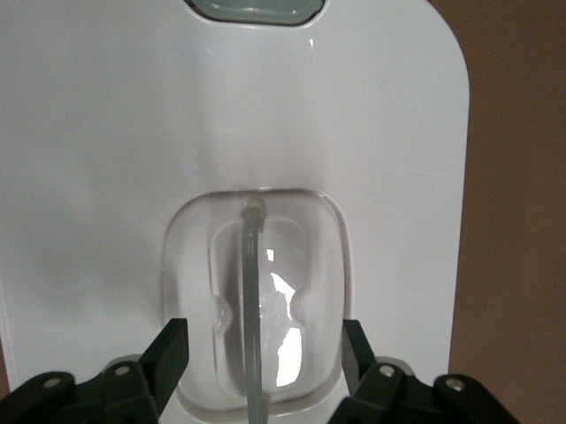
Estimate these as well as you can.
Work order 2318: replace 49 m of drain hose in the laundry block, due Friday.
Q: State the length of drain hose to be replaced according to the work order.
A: The work order calls for 49 m of drain hose to be replaced.
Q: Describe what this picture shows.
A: A glossy white panel with a grey bar across a rounded recess lies between two black gripper fingers, with a plain brown surface beside it.
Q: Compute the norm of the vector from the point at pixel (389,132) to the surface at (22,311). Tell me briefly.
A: It comes to 0.191 meters.
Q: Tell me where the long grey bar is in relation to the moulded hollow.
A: The grey bar runs lengthwise across the moulded hollow in the white surface.
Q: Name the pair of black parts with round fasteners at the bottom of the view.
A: Gripper fingers
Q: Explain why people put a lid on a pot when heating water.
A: A lid traps heat and steam, so the water boils sooner and uses less energy.
